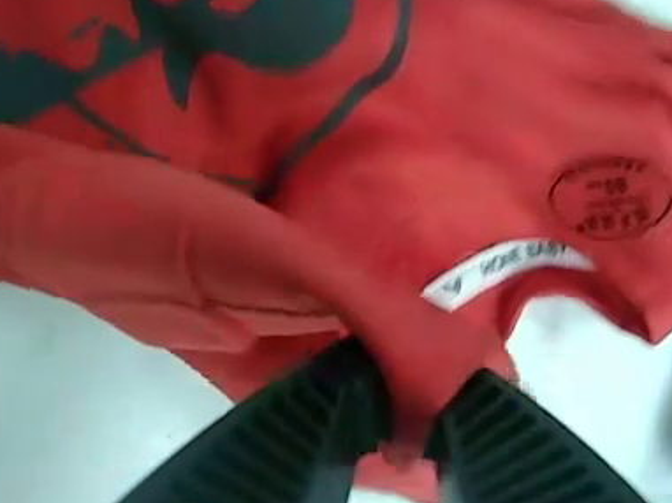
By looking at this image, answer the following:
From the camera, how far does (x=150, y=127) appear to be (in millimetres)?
214

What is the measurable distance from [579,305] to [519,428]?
127 millimetres

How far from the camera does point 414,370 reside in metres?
0.127

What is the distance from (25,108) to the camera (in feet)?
0.713

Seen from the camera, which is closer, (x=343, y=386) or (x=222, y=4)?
(x=343, y=386)

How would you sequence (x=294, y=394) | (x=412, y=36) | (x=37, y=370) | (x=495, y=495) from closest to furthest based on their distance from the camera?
(x=495, y=495) < (x=294, y=394) < (x=412, y=36) < (x=37, y=370)

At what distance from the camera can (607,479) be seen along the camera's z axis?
0.309 feet

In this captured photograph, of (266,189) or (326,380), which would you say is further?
(266,189)

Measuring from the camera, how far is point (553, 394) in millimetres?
228

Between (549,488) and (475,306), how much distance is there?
12.5 cm

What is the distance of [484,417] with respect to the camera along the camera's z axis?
0.369ft

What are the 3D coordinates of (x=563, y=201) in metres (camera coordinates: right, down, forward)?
(0.061, -0.013, 0.207)

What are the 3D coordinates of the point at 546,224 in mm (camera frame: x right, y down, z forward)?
(57, -7, 209)

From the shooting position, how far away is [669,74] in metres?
0.200

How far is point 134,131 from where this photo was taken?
8.45 inches

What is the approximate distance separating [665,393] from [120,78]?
0.575 ft

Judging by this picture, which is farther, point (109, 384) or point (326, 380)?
point (109, 384)

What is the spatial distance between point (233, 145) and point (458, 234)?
0.064 meters

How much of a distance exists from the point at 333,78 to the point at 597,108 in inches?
2.73

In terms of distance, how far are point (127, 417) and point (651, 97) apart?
0.171 meters

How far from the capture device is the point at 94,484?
0.781ft

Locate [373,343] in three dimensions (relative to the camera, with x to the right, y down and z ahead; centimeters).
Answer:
(0.6, 1.5, 13.1)

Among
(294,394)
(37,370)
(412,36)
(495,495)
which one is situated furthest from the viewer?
(37,370)
